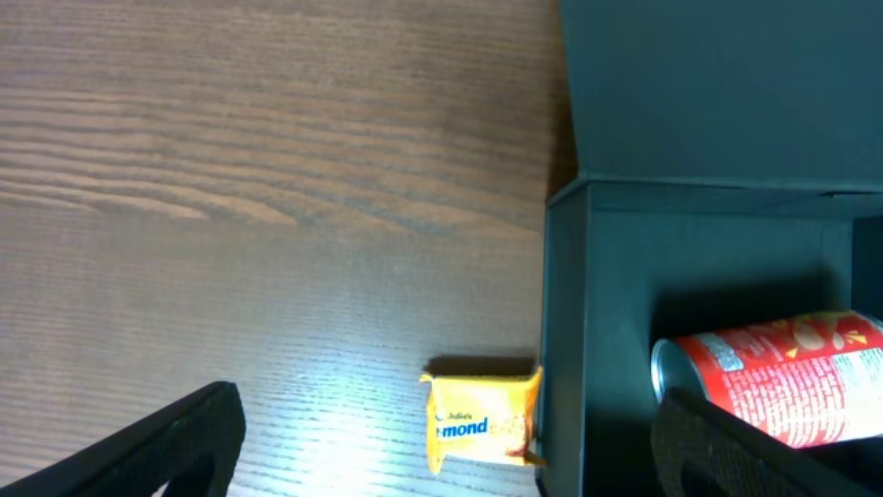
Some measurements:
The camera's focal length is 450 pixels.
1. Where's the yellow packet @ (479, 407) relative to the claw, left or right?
Right.
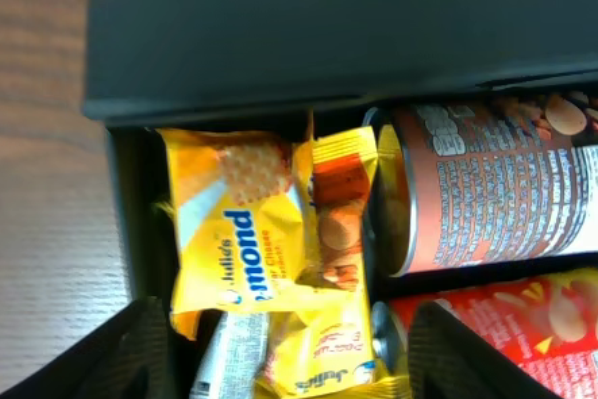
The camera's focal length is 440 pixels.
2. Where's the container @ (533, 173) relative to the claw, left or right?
Right.
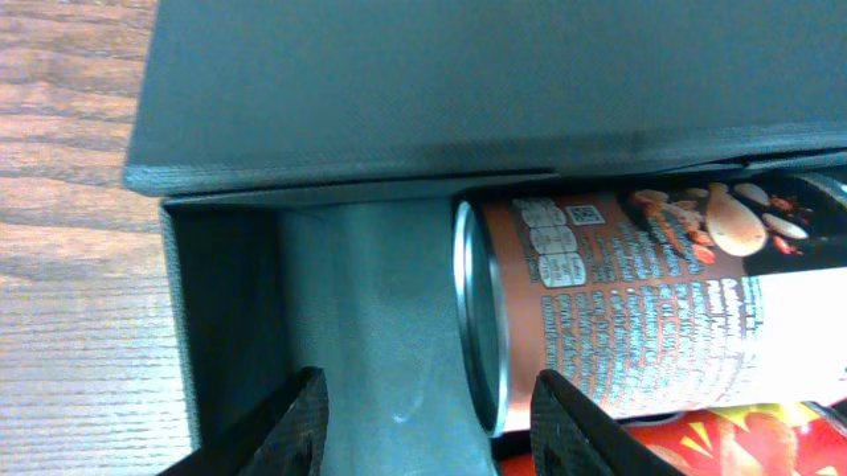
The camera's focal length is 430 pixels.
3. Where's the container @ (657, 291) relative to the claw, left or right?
Right.
